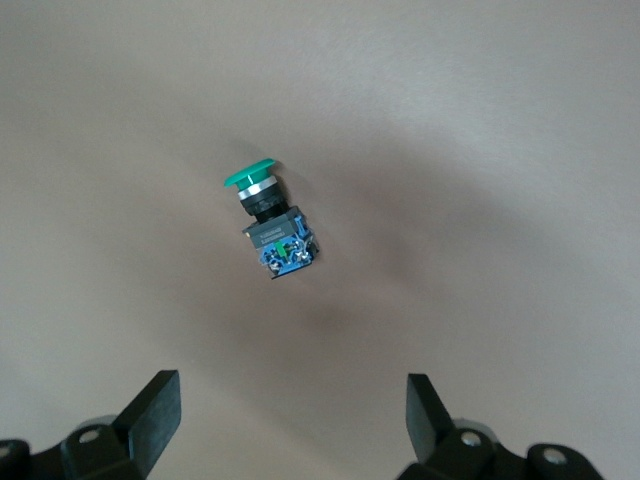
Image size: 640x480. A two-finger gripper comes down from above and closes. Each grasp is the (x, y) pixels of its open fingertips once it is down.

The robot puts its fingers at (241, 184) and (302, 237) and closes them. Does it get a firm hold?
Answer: No

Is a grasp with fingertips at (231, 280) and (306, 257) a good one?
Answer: No

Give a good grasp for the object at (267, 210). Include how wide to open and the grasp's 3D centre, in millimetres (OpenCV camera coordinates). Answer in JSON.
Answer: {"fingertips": [[240, 232], [312, 201]], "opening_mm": 62, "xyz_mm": [-34, -18, 283]}

